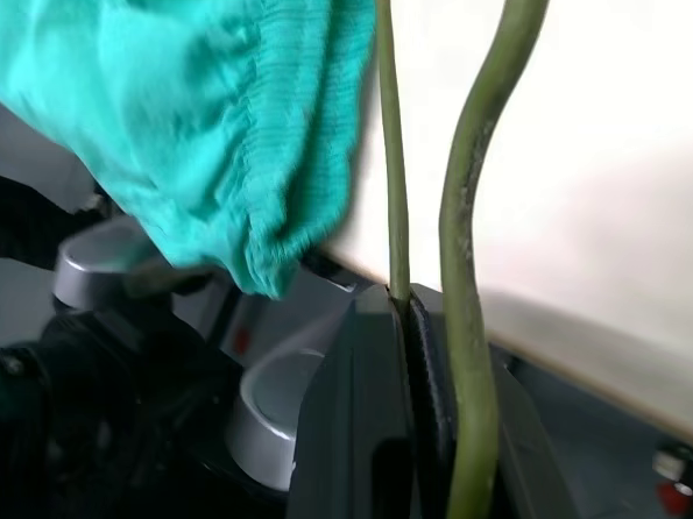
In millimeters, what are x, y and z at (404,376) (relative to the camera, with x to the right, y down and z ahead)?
(8, 17, 65)

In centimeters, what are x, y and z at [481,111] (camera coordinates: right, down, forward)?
(1.7, -1.8, 5.7)

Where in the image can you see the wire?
(391, 185)

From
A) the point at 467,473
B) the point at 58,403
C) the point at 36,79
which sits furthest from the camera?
the point at 58,403

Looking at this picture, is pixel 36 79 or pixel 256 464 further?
pixel 256 464

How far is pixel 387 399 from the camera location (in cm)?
6.1

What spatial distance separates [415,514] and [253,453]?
254 mm

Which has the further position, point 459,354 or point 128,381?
point 128,381

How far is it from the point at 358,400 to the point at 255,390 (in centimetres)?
25.7

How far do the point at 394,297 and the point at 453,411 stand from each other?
3.1 cm

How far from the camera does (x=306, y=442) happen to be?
0.203ft

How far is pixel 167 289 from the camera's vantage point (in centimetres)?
44.2

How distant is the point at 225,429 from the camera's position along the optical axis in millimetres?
324

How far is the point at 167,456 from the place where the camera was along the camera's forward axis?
0.306m

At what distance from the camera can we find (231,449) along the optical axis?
1.023 feet

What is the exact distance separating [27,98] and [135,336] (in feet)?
0.555

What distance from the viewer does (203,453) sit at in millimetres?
316

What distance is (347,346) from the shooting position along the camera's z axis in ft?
0.232
